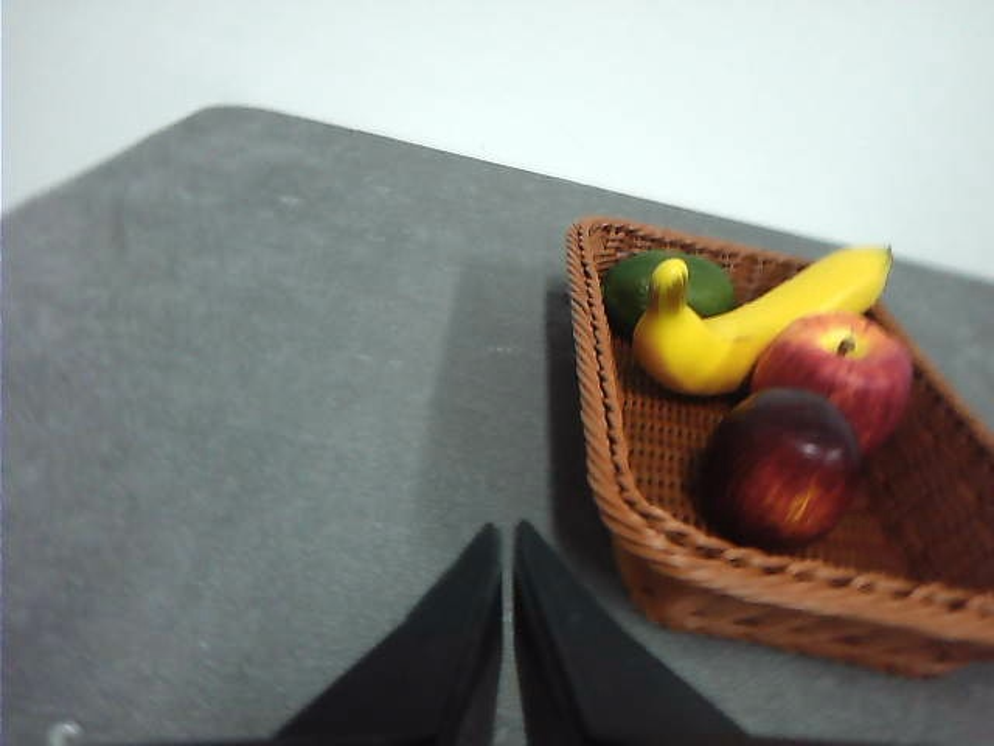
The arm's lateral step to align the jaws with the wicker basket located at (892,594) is 11.9 centimetres to the right.
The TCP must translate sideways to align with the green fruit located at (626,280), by 6.7 centimetres to the right.
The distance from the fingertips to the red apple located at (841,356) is 26.0 centimetres.
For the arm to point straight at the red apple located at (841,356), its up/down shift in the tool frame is 3.7 centimetres down.
